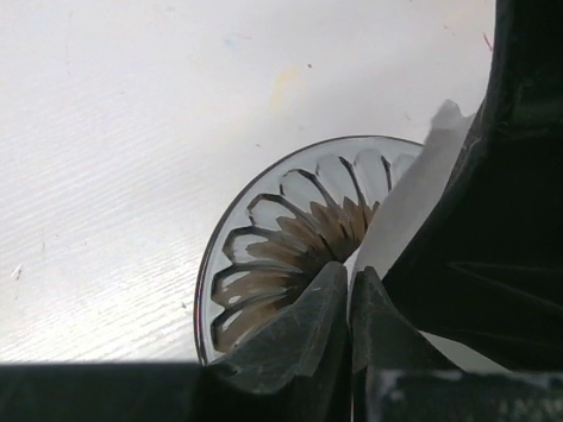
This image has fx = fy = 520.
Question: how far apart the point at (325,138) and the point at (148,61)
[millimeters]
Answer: roughly 124mm

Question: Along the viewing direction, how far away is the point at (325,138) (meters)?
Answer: Somewhere near 0.345m.

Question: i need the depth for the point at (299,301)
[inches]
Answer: Approximately 4.4in.

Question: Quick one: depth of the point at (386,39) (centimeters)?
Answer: About 36.8cm from the camera.

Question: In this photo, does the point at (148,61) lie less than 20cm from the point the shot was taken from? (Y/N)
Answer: N

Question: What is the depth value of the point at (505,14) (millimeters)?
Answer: 67mm or so.

